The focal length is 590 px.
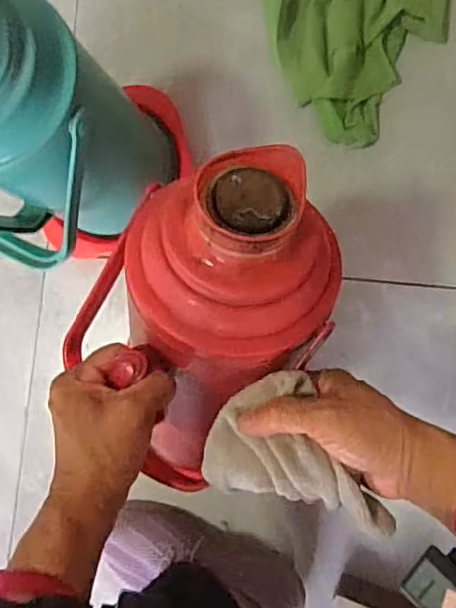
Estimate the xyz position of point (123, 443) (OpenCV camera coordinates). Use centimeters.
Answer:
(-6.2, 8.4, 37.0)

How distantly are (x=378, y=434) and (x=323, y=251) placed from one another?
123mm

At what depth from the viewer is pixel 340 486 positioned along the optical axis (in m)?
0.38

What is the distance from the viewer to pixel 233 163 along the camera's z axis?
0.36 m

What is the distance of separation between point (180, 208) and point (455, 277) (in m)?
0.43

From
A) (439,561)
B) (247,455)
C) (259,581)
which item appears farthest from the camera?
(259,581)

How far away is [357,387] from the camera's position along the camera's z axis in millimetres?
389

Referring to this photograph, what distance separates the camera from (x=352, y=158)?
71.1cm

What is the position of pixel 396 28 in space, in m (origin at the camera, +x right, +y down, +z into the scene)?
(0.210, -0.340, 0.703)

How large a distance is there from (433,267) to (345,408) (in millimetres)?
385

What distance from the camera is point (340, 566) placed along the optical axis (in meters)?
0.70

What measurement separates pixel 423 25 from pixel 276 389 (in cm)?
52.1

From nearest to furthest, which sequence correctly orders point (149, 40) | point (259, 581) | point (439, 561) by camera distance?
point (439, 561), point (259, 581), point (149, 40)

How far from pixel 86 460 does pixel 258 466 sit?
0.344ft

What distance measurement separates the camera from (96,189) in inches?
25.04

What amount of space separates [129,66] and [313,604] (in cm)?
71.0

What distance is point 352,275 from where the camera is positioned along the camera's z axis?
2.346 ft

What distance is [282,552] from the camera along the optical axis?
709 mm

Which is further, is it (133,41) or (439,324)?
(133,41)

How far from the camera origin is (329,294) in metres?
0.40

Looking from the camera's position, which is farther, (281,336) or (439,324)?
(439,324)

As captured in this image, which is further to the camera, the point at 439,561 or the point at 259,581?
the point at 259,581

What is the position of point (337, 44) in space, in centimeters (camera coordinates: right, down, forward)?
(13.6, -31.8, 70.6)
